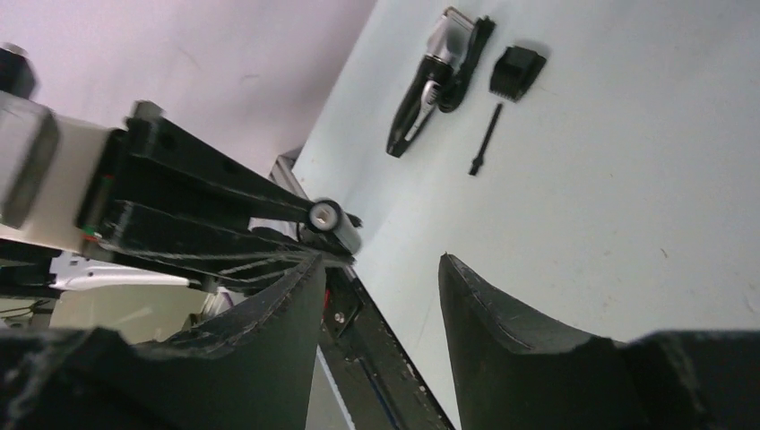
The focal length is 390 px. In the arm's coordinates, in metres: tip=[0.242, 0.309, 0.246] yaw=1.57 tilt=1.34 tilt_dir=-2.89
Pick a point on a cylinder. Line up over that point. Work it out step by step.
Cylinder: at (323, 216)
Spot straight below the gripper: (602, 307)
Offset right in the picture ≈ -0.038 m
Offset up in the picture ≈ 0.028 m
Picture right, in the arm's axes = (cos(yaw), sin(yaw)) = (cos(1.57), sin(1.57)) = (0.001, 1.000)
Picture up, in the arm's axes = (-sin(yaw), cos(yaw)) = (-1.000, 0.001)
Move = offset right × picture right + offset up × picture up = -0.038 × (0.001, 1.000) + 0.028 × (-1.000, 0.001) = (-0.028, -0.038) m
Target = tip + move = (0.242, 0.309) + (-0.028, -0.038) = (0.214, 0.271) m
Distance to move = √((-0.028)² + (-0.038)²) = 0.047 m
Lined up before moving (within 0.02 m)? 0.047 ≥ 0.02, so no
